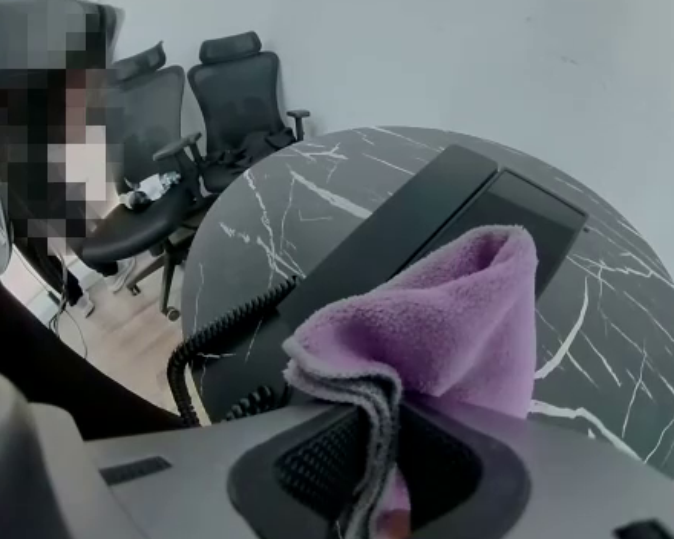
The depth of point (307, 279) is 16.1 centimetres.
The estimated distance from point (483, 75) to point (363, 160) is 51.1 centimetres.
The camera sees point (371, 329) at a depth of 9.8 centimetres.
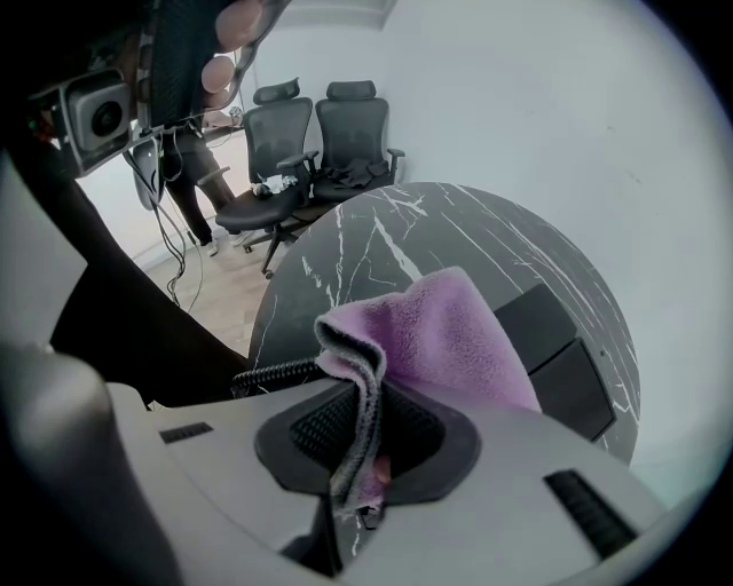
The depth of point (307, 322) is 18.5 centimetres.
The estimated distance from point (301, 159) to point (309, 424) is 106.7 centimetres.
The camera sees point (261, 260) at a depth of 124.4 centimetres.
